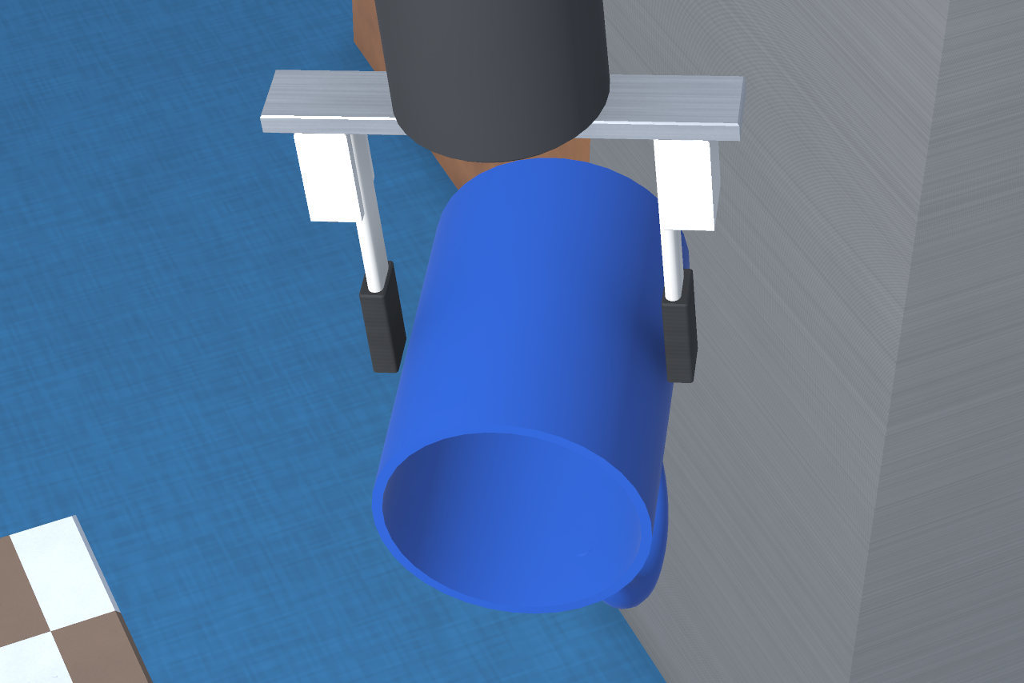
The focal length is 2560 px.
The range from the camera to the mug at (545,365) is 70 cm.
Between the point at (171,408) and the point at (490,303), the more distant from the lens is the point at (171,408).
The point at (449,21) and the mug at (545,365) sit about 12 cm from each other.
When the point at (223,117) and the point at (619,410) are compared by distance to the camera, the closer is the point at (619,410).
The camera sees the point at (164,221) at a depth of 232 cm.
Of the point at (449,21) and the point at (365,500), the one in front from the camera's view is the point at (449,21).
